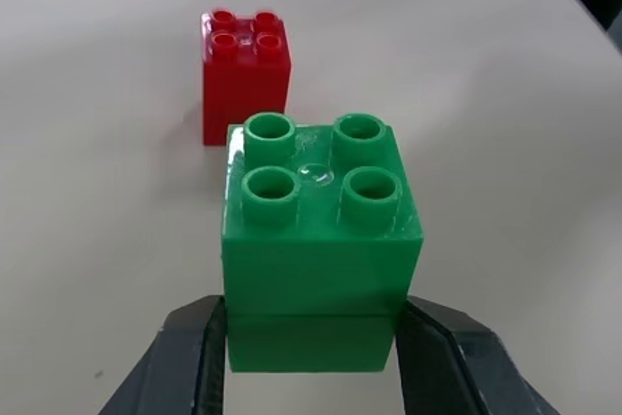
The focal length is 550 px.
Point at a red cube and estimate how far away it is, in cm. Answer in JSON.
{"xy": [245, 66], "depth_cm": 20.1}
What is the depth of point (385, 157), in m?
0.094
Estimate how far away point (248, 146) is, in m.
0.095
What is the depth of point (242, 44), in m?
0.208
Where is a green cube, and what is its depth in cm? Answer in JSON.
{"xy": [317, 241], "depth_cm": 8.5}
